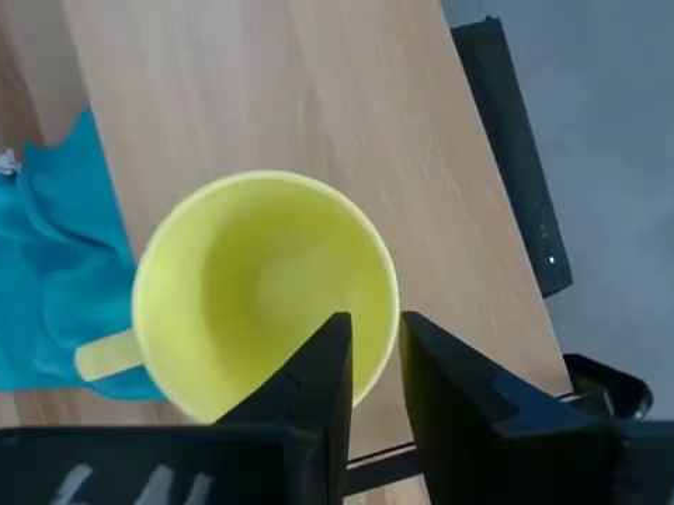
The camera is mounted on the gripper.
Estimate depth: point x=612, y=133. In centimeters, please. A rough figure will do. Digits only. 114
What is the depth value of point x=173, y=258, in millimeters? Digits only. 155
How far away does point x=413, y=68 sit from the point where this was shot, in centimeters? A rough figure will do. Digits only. 24
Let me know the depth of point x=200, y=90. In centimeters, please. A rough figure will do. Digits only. 24
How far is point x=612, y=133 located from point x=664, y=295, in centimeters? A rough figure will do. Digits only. 42
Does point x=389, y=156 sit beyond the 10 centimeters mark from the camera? yes
